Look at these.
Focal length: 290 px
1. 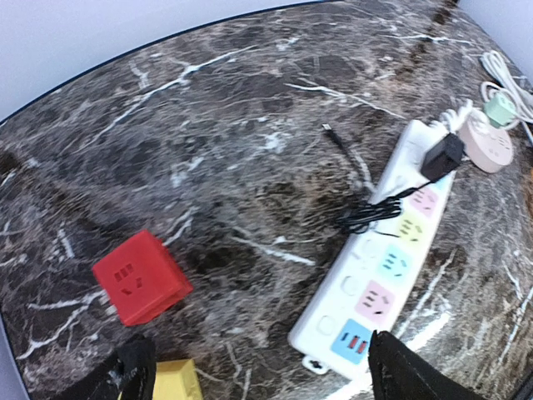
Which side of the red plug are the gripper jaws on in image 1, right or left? right
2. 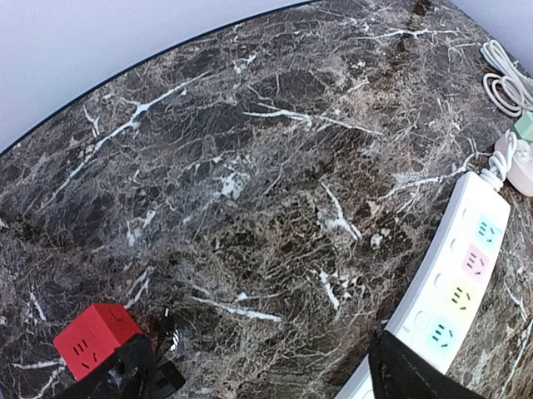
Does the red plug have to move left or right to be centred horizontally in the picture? right
